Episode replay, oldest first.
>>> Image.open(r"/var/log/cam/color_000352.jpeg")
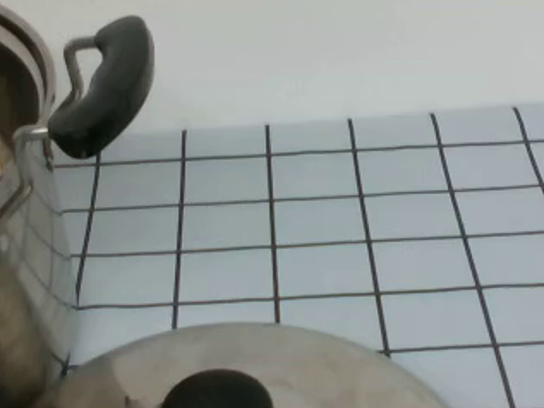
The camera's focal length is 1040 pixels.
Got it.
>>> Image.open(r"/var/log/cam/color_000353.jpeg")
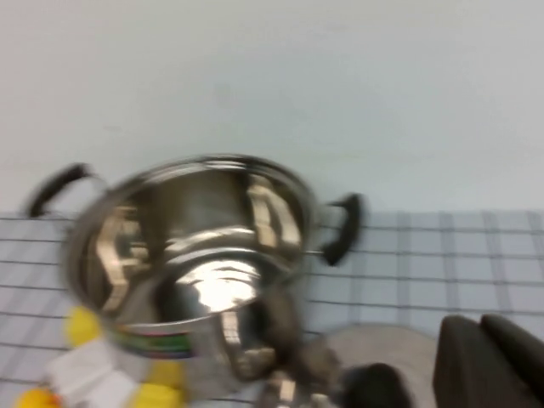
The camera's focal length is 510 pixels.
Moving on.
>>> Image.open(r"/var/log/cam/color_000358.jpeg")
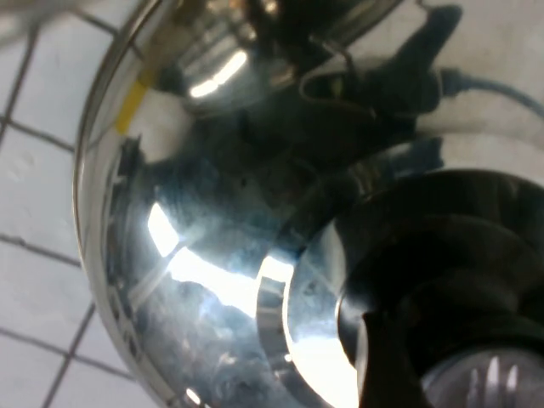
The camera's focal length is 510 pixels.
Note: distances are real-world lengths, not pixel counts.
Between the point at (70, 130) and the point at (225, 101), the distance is 0.061 m.
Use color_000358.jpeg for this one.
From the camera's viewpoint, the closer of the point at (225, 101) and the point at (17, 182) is the point at (225, 101).
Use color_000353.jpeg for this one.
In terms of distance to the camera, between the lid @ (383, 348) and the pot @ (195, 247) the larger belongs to the pot.
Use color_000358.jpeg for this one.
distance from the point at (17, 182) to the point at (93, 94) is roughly 0.047 m
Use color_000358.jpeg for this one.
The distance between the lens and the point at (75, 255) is 0.182 m.
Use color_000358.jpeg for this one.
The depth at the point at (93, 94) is 0.149 m.
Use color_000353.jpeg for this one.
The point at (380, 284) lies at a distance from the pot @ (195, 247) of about 0.211 m.
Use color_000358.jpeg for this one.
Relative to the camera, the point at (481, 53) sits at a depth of 0.132 m.
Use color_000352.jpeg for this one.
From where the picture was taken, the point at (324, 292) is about 0.501 m away.
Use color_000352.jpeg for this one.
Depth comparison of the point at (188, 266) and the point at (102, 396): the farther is the point at (188, 266).
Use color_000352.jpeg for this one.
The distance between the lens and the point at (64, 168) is 0.587 m.
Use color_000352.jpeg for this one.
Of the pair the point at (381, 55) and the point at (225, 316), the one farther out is the point at (381, 55).
